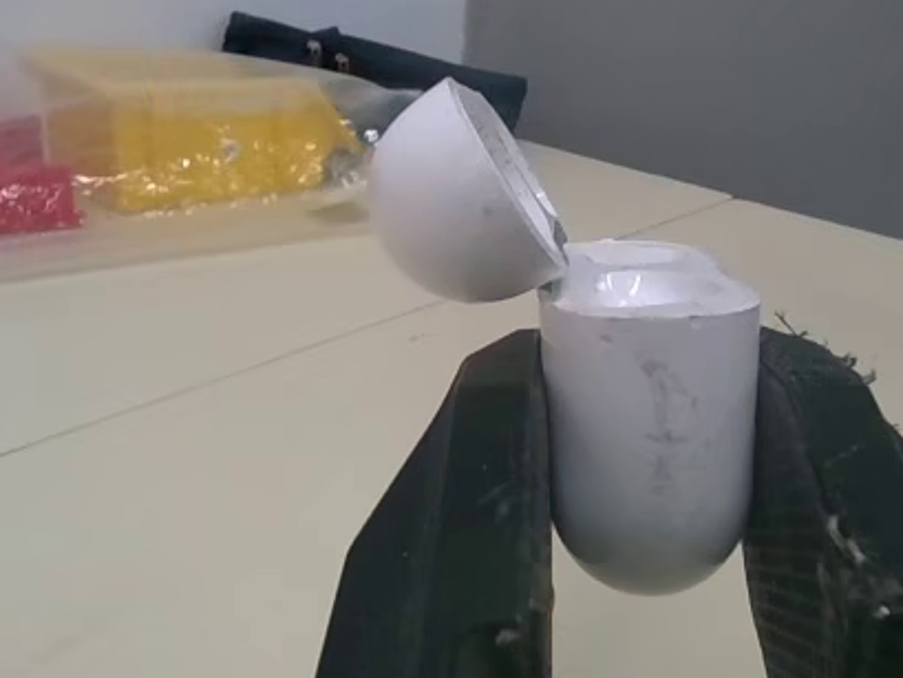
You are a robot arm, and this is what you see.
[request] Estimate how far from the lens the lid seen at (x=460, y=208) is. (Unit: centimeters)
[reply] 7.9 cm
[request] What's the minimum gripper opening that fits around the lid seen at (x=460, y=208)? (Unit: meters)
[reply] 0.016 m
